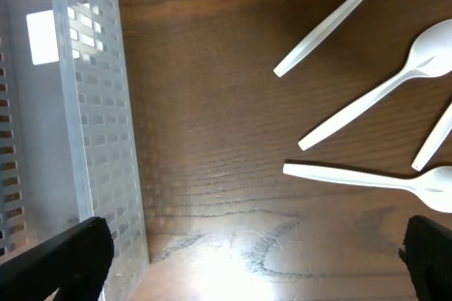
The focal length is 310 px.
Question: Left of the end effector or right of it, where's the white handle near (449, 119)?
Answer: Right.

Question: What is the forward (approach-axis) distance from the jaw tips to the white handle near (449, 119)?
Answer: Approx. 0.156 m.

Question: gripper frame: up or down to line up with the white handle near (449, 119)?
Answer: Down.

